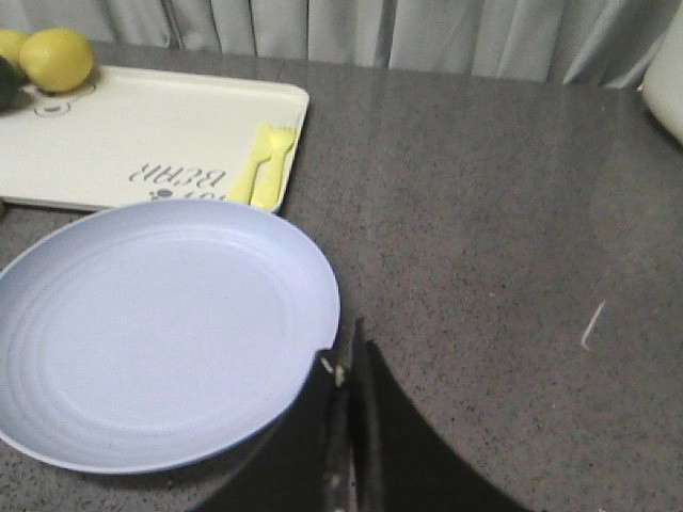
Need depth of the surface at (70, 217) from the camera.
0.440 meters
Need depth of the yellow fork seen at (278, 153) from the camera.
0.523 meters
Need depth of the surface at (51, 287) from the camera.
0.369 meters
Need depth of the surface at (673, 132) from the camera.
0.576 meters
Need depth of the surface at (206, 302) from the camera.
0.378 meters
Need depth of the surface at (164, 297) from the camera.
0.380 meters
